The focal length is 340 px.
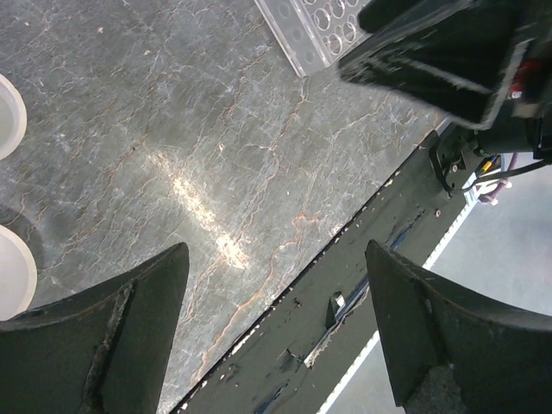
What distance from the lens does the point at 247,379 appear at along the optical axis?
0.863ft

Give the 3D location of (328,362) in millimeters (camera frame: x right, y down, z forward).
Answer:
(43, 142, 309)

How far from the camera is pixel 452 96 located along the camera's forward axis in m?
0.161

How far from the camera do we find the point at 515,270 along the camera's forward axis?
526mm

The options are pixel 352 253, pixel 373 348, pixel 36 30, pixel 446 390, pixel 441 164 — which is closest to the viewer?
pixel 446 390

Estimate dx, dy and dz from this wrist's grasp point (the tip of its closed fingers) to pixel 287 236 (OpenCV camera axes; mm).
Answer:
(7, 4, 126)

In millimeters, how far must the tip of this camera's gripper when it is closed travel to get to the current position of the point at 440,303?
79

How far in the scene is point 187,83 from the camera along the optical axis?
220mm

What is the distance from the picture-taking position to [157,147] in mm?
213

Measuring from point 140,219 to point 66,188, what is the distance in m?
0.043

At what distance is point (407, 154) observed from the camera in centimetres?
35.6

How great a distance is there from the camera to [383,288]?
4.88 inches

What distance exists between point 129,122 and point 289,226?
0.139m

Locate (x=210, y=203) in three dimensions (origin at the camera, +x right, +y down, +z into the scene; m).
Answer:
(-0.049, -0.003, 0.236)

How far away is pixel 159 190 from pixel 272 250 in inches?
3.92

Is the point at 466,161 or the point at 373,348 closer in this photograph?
the point at 373,348

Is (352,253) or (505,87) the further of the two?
(352,253)

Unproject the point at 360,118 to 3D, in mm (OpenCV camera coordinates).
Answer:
(73, -83, 312)

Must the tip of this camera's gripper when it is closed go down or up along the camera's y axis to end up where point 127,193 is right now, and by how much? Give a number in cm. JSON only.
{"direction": "up", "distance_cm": 2.8}

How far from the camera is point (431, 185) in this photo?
14.96 inches

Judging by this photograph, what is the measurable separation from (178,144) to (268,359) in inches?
7.14

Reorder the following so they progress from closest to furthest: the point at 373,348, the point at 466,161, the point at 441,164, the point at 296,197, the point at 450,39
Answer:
1. the point at 450,39
2. the point at 296,197
3. the point at 373,348
4. the point at 441,164
5. the point at 466,161

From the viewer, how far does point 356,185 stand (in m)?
0.316

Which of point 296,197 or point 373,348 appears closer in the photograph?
point 296,197

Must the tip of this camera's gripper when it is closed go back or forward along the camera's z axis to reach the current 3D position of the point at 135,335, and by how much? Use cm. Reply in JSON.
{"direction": "back", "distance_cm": 5.4}

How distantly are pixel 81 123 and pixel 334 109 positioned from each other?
0.193m

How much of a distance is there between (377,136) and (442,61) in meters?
0.179
